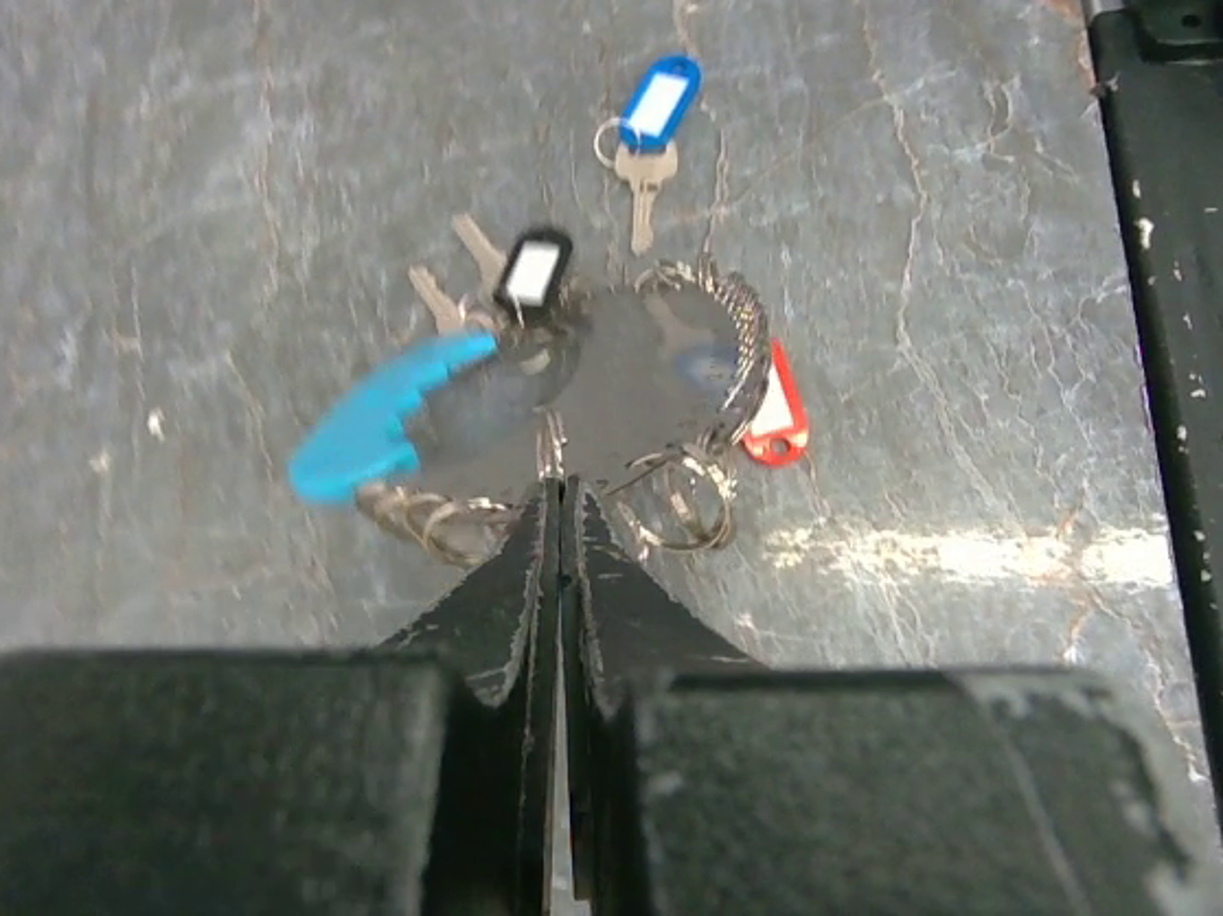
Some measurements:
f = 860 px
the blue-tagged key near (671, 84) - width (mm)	23
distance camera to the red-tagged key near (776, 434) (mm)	284
